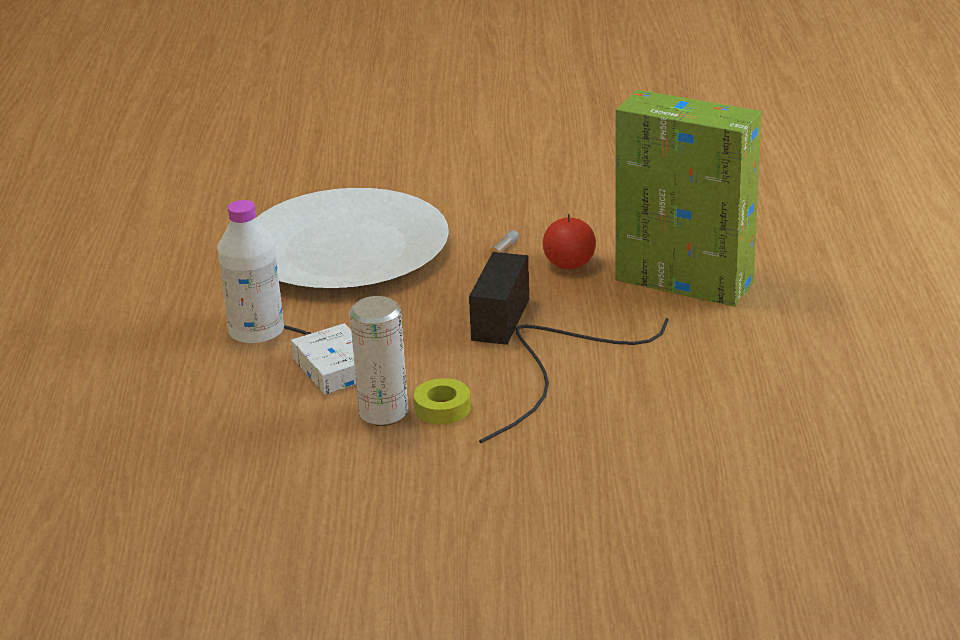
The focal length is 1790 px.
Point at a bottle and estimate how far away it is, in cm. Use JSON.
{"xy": [249, 277], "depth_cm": 201.1}
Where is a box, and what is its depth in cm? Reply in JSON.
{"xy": [327, 357], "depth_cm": 197.4}
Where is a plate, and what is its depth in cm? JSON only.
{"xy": [352, 236], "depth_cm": 225.7}
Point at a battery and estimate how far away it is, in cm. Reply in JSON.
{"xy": [505, 242], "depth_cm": 221.0}
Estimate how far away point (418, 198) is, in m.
2.303
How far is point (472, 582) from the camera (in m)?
1.677
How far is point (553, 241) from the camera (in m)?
2.142
